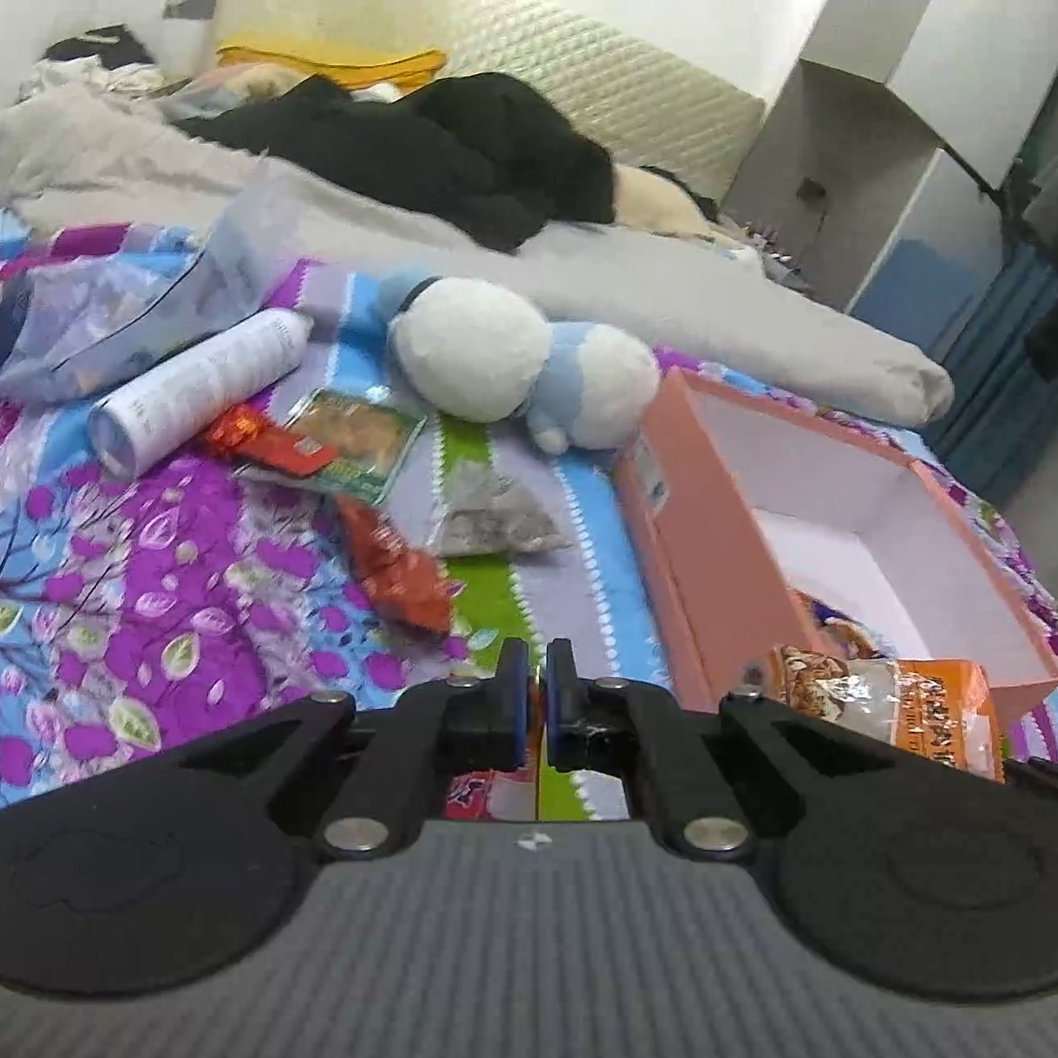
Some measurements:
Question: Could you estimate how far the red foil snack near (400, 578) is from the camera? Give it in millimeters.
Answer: about 364 mm

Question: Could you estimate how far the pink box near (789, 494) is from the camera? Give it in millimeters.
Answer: about 594 mm

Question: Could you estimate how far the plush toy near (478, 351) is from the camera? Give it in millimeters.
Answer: about 473 mm

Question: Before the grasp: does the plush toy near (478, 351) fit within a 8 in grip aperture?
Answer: yes

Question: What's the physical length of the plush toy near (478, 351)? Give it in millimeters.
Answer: about 239 mm

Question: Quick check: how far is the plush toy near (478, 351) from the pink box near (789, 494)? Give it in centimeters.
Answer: about 34.8 cm

